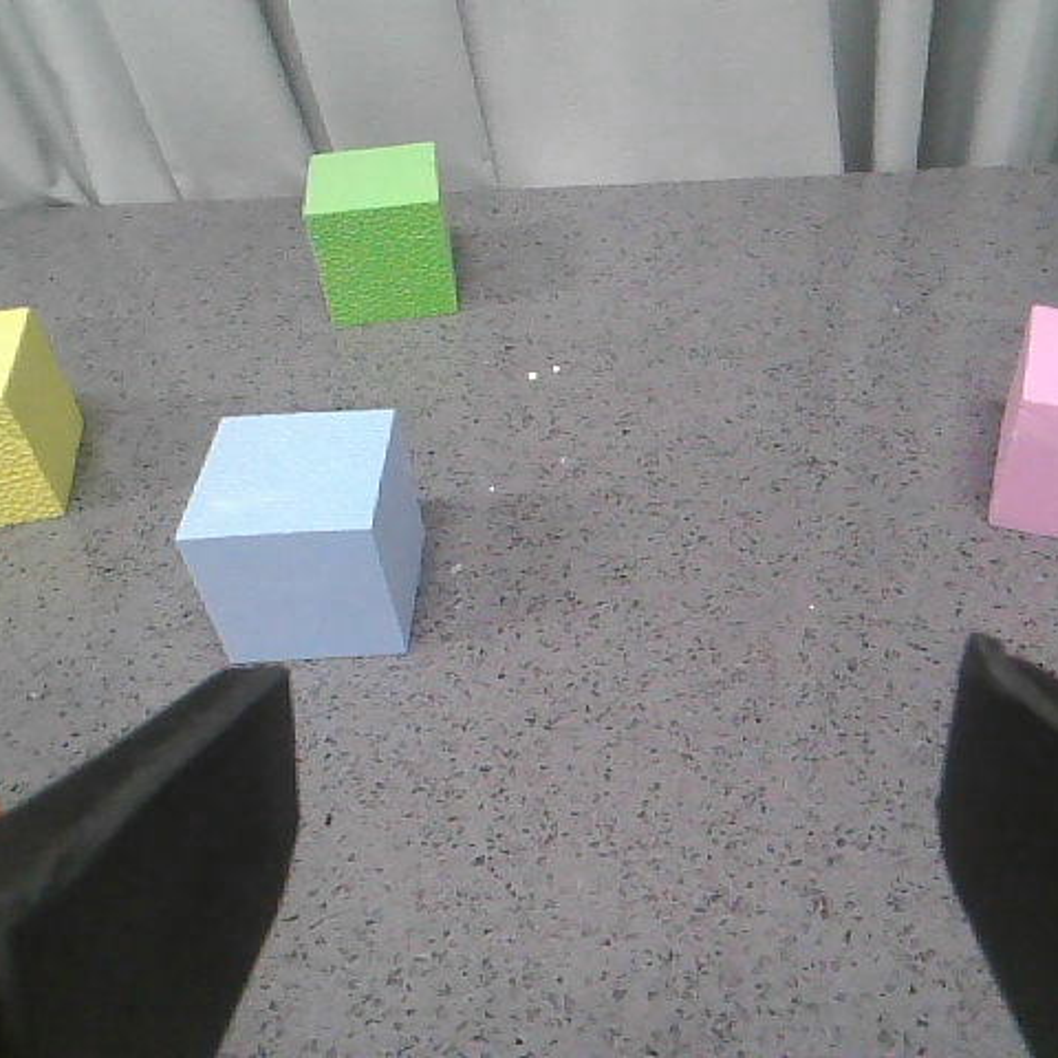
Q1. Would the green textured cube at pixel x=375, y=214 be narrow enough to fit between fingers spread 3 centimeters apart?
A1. No.

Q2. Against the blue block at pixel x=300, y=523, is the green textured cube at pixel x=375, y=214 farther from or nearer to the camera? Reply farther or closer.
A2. Farther.

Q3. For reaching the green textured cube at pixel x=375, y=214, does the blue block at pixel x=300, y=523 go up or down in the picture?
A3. Up.

